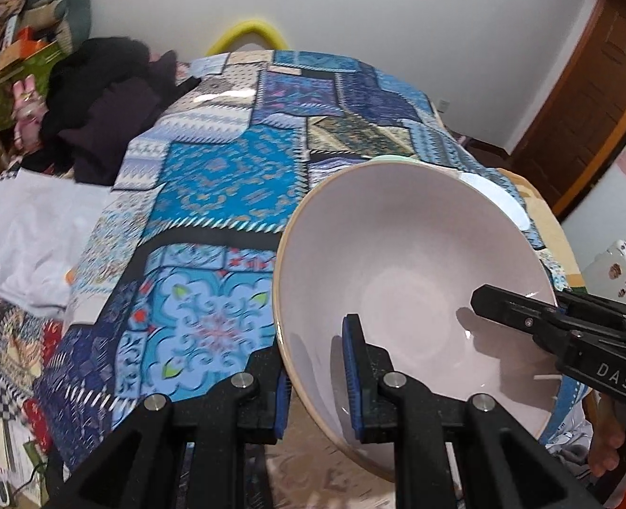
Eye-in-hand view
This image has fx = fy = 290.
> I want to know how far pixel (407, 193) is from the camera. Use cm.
15.2
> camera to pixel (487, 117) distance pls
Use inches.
69.9
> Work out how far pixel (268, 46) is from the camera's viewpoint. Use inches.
47.7
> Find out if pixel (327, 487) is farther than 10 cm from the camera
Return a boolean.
true
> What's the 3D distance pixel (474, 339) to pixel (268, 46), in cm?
158.0
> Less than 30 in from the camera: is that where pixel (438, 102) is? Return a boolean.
false
